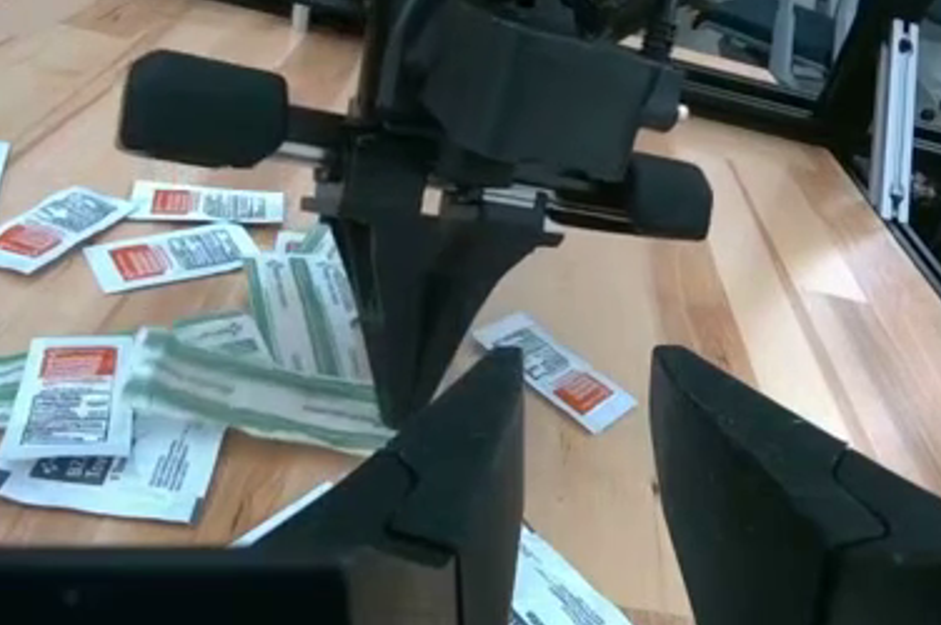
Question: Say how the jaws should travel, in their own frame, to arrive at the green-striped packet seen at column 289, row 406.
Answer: Left 3.4 inches / down 3.4 inches / forward 5.5 inches

